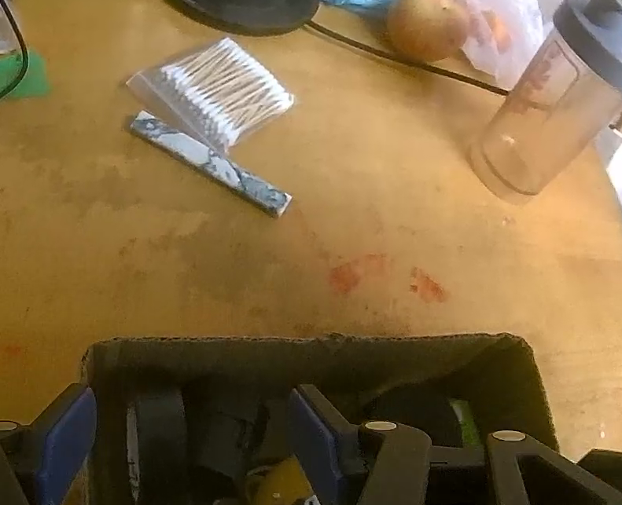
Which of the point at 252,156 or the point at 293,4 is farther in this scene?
the point at 293,4

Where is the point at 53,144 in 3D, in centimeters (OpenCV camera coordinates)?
(-16.7, -7.3, 35.5)

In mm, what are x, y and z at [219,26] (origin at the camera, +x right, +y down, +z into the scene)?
(-73, -198, 480)

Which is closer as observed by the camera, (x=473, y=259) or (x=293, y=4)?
(x=473, y=259)

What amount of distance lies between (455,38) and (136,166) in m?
0.330

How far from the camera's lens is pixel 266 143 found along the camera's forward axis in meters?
0.421

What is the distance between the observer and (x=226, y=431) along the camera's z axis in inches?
10.07

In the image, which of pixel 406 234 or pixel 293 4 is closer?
pixel 406 234

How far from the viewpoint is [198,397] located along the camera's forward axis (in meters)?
0.262

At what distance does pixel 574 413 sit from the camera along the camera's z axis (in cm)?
39.9

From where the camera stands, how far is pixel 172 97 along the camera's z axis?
39.3 cm

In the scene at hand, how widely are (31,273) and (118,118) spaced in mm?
137

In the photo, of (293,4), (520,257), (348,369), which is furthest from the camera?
(293,4)

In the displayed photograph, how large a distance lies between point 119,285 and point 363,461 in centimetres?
24.9

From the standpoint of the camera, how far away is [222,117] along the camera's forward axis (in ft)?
1.295

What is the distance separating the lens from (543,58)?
1.343 feet

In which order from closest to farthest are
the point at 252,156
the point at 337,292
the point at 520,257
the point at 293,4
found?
the point at 337,292
the point at 252,156
the point at 520,257
the point at 293,4

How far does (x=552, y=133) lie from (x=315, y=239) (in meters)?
0.210

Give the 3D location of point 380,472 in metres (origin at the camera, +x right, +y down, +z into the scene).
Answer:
(0.012, 0.034, 0.087)

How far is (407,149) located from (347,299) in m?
0.163

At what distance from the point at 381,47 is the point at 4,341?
1.423ft

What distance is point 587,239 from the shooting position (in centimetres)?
51.3

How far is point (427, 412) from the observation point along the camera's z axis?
0.970ft
